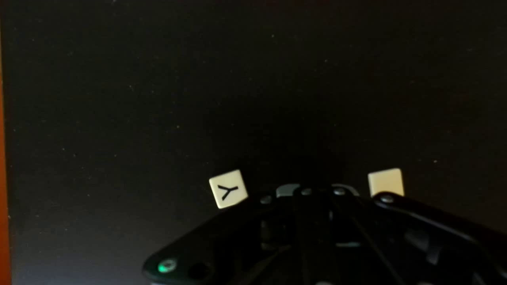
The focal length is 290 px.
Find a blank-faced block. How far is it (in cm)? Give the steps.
Position in the image: (386, 182)
Opposite edges: (369, 186), (403, 181)
Apparent size = √((403 - 369)² + (186 - 181)²) = 34 px
Actual size ≈ 2.1 cm
Depth = focal length · actual size / apparent size = 290 · 2.1 / 34 = 17.9 cm
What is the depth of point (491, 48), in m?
0.170
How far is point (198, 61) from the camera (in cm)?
16.4
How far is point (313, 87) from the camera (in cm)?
16.8
